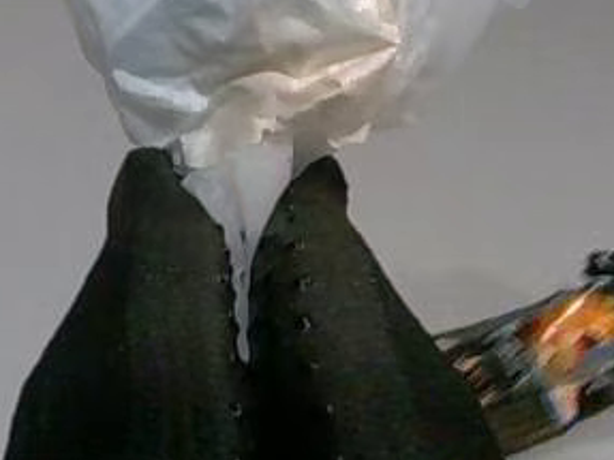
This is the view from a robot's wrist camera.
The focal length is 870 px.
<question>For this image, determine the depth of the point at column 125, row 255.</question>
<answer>Close to 7.6 cm.</answer>
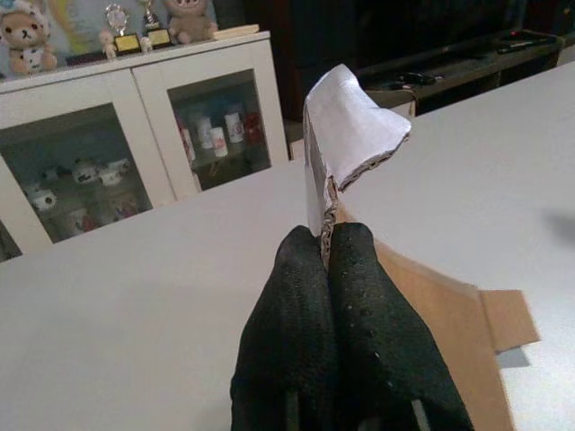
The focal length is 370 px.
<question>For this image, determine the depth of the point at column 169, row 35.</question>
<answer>Close to 101.8 cm.</answer>
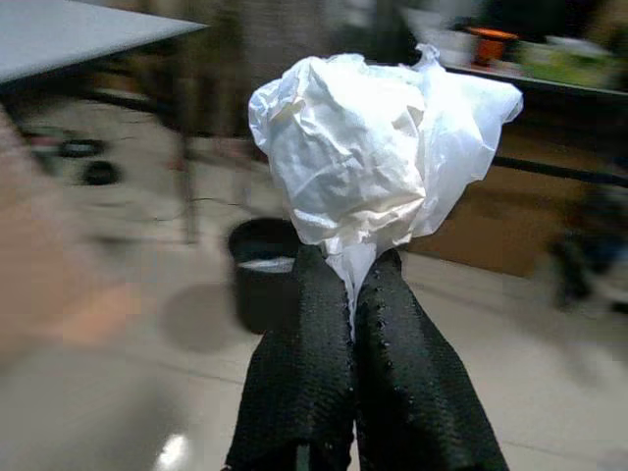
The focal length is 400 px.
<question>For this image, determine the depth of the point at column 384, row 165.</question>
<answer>Close to 8.3 cm.</answer>
